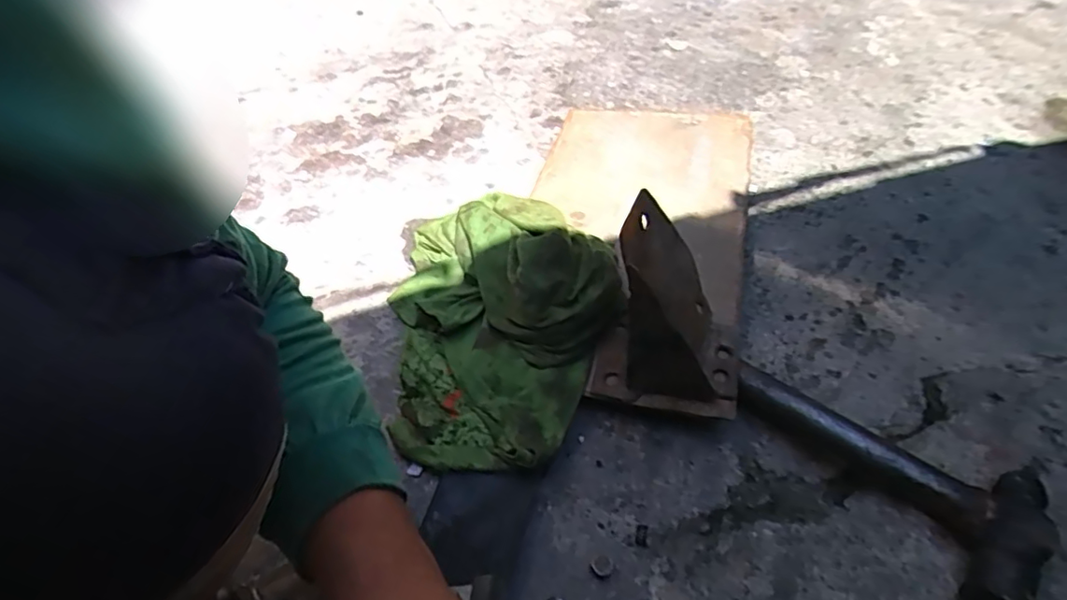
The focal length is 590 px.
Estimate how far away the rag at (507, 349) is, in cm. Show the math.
Edges: (502, 192), (502, 469)
Real span: about 27.0 cm
Apparent span = 469 - 192 = 277 px
Depth = focal length * real span / apparent span = 590 * 27.0 / 277 = 57.5 cm
